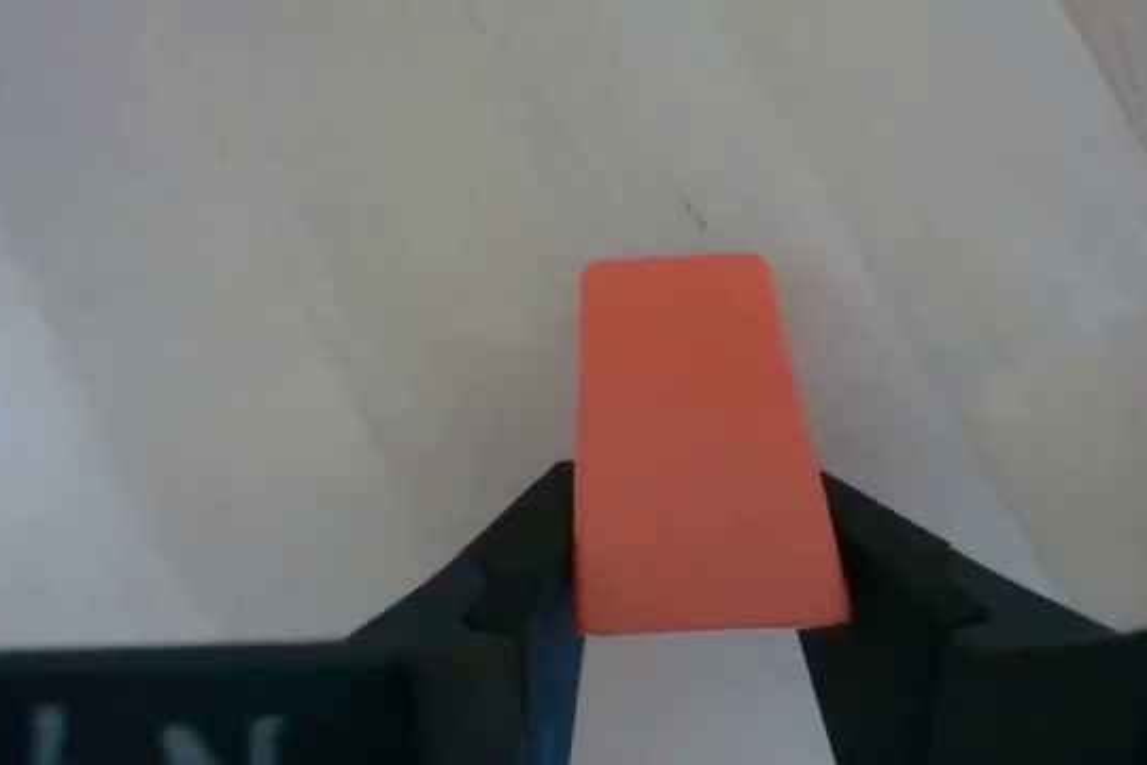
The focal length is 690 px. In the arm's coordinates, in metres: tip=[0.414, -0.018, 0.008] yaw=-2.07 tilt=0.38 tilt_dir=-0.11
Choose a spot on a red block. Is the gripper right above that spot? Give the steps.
Red block: pixel (691, 447)
Going straight down, the gripper lands at: (691, 497)
Gap right in the picture ≈ 0.001 m
Gap up in the picture ≈ 0.011 m
Picture right, in the arm's axes = (cos(yaw), sin(yaw)) = (cos(-2.07), sin(-2.07)) = (-0.479, -0.878)
Picture up, in the arm's axes = (-sin(yaw), cos(yaw)) = (0.878, -0.479)
Move = gap right * picture right + gap up * picture up = 0.001 * (-0.479, -0.878) + 0.011 * (0.878, -0.479) = (0.009, -0.006) m
New position = tip + move = (0.414, -0.018) + (0.009, -0.006) = (0.423, -0.024) m
Length of the move = sqrt(0.009^2 + (-0.006)^2) = 0.011 m
Lined up (within 0.02 m)? 0.011 < 0.02, so yes
